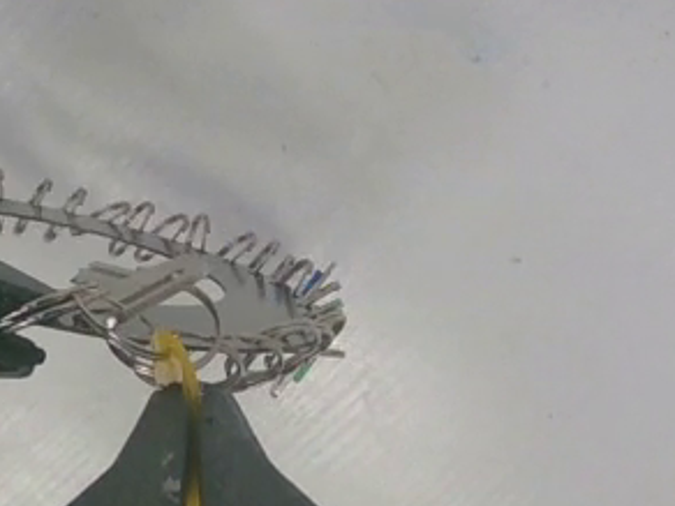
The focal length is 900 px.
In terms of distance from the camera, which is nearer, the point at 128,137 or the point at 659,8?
the point at 128,137

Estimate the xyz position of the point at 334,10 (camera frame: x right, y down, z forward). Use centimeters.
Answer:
(-0.3, -9.3, 35.5)

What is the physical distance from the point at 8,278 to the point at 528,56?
270 millimetres

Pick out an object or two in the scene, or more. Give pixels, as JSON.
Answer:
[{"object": "keyring", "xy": [213, 306]}]

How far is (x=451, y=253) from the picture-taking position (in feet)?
1.22

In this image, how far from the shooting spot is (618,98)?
0.38 metres

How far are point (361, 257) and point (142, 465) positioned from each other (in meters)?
0.26

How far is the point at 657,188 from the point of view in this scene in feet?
1.27

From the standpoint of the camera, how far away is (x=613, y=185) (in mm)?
383

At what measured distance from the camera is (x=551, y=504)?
0.39m

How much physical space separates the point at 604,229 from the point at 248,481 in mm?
307

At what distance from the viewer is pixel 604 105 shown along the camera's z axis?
380mm

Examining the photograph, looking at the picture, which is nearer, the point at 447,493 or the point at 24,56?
the point at 24,56

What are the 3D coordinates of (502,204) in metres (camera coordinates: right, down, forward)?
(0.064, -0.019, 0.374)

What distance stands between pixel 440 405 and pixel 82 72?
0.633 feet

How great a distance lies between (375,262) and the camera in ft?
1.20

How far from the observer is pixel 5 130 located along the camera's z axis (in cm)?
33.1
